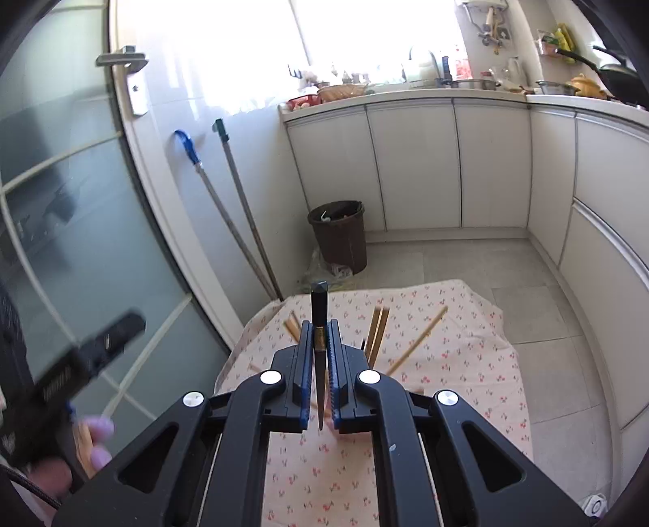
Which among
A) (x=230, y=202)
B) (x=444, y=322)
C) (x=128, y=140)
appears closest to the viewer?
(x=128, y=140)

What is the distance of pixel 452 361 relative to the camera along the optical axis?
402 millimetres

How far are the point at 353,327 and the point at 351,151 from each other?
87.1 cm

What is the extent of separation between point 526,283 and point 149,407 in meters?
1.313

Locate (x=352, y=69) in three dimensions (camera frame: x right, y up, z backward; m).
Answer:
(0.214, 1.332, -1.275)

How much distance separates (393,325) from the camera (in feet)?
1.704

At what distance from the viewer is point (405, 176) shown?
3.534 feet

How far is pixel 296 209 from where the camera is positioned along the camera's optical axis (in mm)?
1204

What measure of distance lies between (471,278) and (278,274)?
834 millimetres

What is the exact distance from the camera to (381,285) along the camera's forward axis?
1.070 metres

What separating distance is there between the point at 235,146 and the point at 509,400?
101.9 cm

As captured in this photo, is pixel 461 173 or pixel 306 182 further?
pixel 306 182

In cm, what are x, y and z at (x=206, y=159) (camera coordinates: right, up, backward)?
(-33.8, 32.4, -63.9)

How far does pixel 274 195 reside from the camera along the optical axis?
1.022m

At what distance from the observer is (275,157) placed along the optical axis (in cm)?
102.3

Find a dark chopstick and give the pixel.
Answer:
[319, 324]

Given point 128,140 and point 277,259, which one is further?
point 277,259

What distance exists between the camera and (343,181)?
3.888 ft
